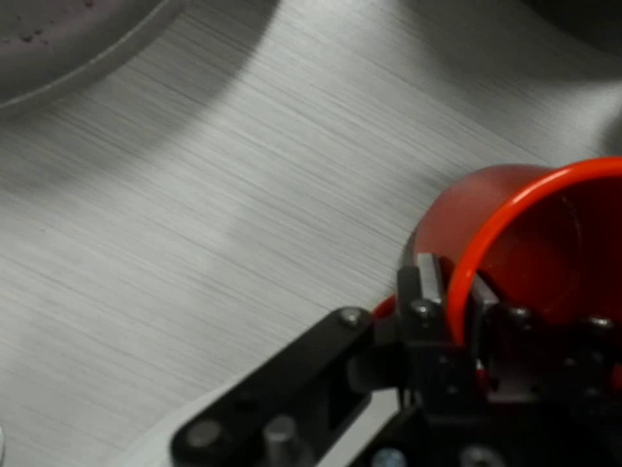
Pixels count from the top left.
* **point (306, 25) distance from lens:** 0.216 m
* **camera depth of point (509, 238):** 0.206 m
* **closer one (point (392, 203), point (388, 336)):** Point (388, 336)
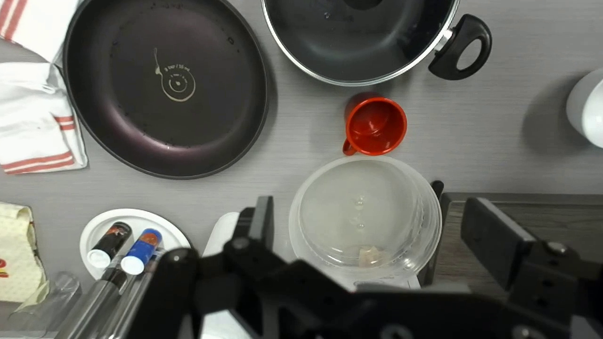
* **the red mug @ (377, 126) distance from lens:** 0.599 m
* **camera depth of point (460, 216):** 0.659 m
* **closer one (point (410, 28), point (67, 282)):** Point (410, 28)
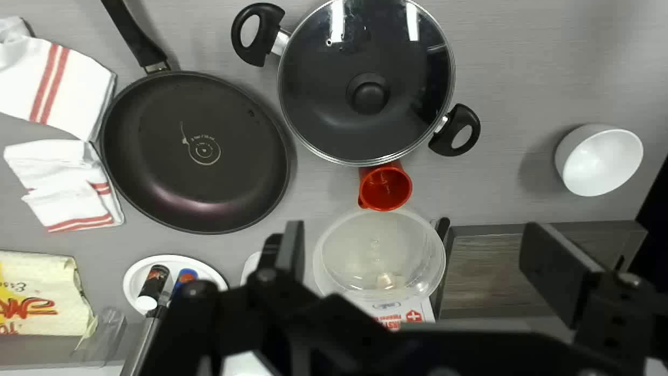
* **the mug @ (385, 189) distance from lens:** 0.731 m
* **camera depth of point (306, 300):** 0.102 m
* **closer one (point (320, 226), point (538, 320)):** Point (320, 226)
